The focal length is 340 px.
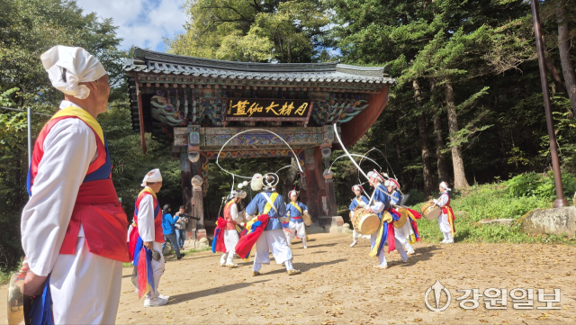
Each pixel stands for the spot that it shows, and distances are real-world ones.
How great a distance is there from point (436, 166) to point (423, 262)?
594 inches

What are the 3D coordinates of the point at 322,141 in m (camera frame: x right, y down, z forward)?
(1.38, -0.82, 13.55)

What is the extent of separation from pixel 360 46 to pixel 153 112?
10235 millimetres

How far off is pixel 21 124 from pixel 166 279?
16.4ft

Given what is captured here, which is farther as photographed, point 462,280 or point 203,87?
point 203,87

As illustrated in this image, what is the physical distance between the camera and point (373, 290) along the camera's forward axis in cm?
509

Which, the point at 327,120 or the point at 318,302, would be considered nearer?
the point at 318,302

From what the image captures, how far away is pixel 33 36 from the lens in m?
14.6

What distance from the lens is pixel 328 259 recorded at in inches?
323

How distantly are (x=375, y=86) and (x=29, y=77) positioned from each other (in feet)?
46.3

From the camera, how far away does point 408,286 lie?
5137 mm

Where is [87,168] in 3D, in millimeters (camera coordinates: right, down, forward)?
(-1019, 32, 1736)

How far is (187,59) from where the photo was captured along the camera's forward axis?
1271 centimetres

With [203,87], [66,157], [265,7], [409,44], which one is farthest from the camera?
[265,7]

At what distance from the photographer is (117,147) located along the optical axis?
16.7 meters

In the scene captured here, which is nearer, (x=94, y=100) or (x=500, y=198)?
(x=94, y=100)

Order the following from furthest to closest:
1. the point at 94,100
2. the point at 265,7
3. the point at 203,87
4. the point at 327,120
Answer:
the point at 265,7 → the point at 327,120 → the point at 203,87 → the point at 94,100

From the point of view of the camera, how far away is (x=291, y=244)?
11.8m

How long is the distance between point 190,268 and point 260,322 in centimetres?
500

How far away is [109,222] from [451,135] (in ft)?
50.6

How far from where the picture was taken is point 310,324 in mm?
3801

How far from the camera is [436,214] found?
8.95 m

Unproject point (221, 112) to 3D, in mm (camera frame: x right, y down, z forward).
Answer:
(-2379, -1780, 12273)
